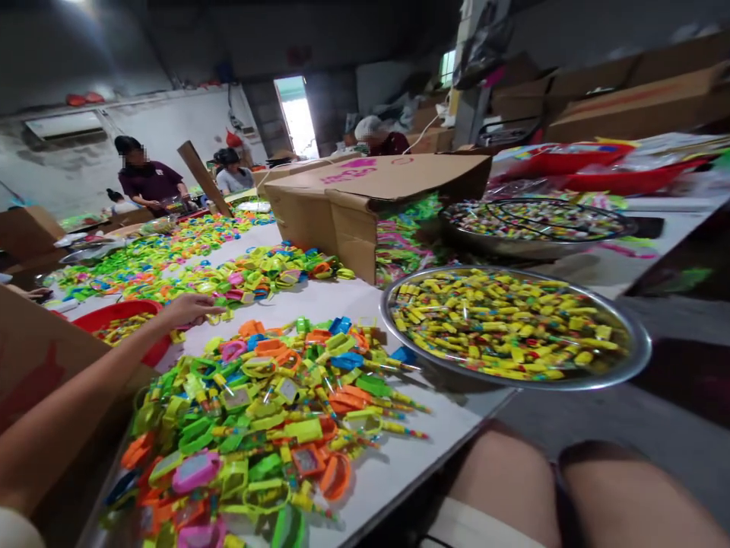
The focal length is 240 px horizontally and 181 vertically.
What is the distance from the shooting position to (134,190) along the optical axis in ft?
4.90

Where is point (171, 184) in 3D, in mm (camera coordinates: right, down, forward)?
(-1620, -1034, 1640)

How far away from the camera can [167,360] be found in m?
0.48

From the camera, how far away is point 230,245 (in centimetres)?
111.0

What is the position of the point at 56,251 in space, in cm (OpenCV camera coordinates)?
(-249.4, -24.8, 129.3)

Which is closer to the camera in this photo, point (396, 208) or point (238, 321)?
point (238, 321)

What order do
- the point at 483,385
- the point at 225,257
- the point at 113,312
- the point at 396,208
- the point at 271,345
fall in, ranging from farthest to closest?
the point at 225,257 > the point at 396,208 > the point at 113,312 > the point at 483,385 > the point at 271,345

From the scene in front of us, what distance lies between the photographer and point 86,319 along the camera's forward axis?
50.8 centimetres

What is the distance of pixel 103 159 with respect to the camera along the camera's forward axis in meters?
2.42

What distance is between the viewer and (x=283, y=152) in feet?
13.34

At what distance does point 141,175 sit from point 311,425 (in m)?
2.38

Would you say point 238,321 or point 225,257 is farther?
point 225,257

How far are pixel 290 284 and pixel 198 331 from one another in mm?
328

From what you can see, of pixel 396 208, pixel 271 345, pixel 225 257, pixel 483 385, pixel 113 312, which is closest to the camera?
pixel 271 345

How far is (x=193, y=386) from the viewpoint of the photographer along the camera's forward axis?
331 mm

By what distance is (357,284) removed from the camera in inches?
28.96

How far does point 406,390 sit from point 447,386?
0.215 ft

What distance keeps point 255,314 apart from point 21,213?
2.47 metres

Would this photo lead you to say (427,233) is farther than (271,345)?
Yes

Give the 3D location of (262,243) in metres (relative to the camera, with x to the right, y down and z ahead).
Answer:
(-0.532, -0.218, 1.158)

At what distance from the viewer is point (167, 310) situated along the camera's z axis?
0.35 meters

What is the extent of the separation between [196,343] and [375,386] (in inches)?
18.39

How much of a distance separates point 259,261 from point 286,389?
1.755 feet
